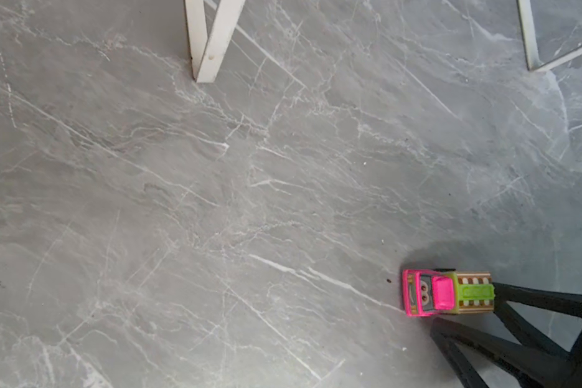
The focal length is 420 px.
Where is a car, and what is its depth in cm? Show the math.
Pixel: (437, 293)
Endpoints: (403, 292), (493, 292)
Size in the image = 493 - 403 = 90 px
Real size ≈ 5.6 cm
Distance = focal length · real size / size in the image = 420 · 5.6 / 90 = 26.1 cm
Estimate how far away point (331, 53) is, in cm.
29.5
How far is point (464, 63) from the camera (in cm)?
32.8
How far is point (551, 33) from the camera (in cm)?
35.9
